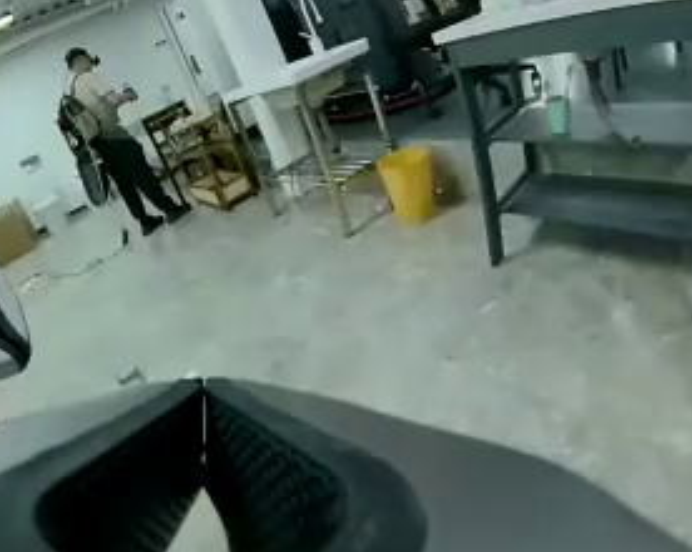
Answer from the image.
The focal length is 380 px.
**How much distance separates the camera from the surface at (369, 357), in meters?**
1.21 m

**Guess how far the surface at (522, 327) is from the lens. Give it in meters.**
1.15 m

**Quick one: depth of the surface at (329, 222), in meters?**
2.02 m

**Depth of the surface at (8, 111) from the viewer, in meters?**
2.96 m

